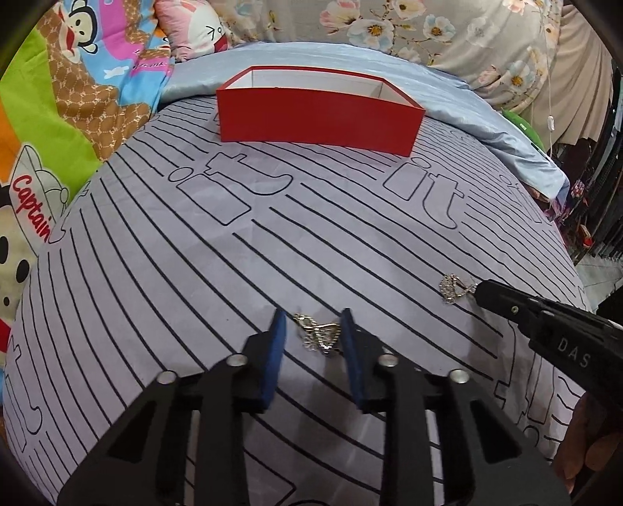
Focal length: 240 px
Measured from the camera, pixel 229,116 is 217 mm away.
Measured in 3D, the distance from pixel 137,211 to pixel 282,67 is 326 mm.
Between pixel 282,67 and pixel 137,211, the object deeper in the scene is pixel 282,67.
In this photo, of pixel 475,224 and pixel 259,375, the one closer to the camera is pixel 259,375.
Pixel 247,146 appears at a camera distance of 235 mm.
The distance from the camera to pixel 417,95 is 391 mm.
